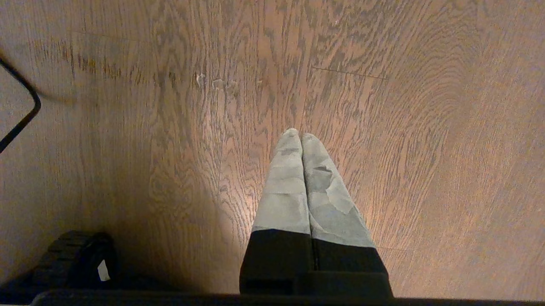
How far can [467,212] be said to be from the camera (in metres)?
0.565

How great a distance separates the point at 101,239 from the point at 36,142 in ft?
0.716

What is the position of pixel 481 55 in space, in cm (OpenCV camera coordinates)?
(35.6, -17.1, 46.2)

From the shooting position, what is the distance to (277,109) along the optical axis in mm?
488

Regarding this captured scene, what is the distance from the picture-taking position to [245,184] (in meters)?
0.536

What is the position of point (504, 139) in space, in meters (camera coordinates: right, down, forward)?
(0.439, -0.028, 0.514)

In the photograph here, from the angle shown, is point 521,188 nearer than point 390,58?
No

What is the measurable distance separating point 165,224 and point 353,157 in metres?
0.403

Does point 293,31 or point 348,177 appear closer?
point 293,31

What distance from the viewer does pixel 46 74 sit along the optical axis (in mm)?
462

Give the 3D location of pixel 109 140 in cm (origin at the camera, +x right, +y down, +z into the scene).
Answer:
(-30.7, -2.7, 50.3)

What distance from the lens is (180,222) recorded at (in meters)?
0.561

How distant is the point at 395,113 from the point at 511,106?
215 mm

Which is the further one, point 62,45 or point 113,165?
point 113,165

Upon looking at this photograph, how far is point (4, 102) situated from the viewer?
477 millimetres

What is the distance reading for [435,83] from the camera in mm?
477

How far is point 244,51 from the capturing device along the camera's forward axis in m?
0.454

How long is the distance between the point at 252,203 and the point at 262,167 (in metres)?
0.081

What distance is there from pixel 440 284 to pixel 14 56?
96.4cm

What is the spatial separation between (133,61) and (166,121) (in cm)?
11.2

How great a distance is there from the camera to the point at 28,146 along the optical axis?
50.4 centimetres
